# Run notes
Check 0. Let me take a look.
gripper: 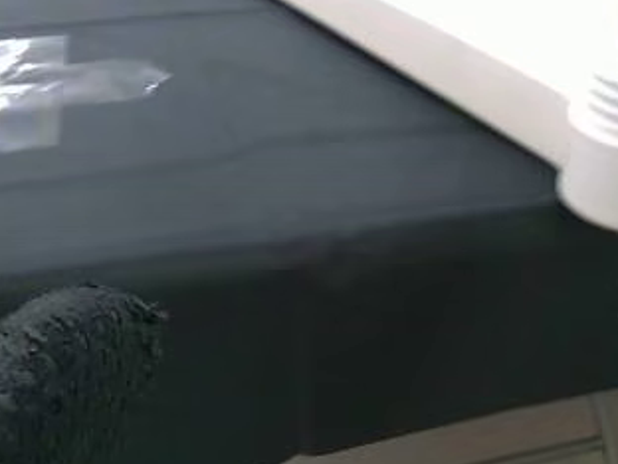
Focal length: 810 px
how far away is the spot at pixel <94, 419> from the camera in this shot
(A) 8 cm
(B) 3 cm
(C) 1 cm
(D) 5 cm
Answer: A
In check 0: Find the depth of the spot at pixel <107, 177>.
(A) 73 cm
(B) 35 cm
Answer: B
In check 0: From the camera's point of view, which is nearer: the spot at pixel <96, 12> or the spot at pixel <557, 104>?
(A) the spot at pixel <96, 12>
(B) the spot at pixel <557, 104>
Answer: B
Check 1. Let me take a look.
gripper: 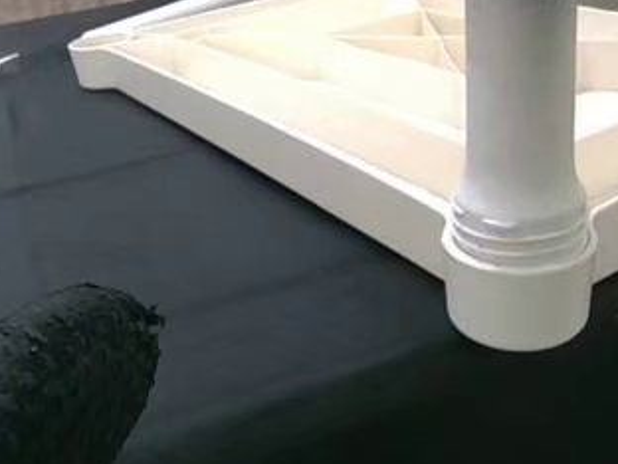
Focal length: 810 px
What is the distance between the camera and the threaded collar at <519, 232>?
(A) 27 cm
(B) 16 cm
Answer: A
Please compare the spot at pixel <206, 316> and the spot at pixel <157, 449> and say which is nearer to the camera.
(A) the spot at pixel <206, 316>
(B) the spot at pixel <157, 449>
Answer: B
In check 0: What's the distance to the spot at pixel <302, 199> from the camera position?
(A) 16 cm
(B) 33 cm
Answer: B
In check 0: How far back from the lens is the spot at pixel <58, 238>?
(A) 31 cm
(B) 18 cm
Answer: A
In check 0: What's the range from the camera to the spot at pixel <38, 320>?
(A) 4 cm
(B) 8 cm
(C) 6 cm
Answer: B
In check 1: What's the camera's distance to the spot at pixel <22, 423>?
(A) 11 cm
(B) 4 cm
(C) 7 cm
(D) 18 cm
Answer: C
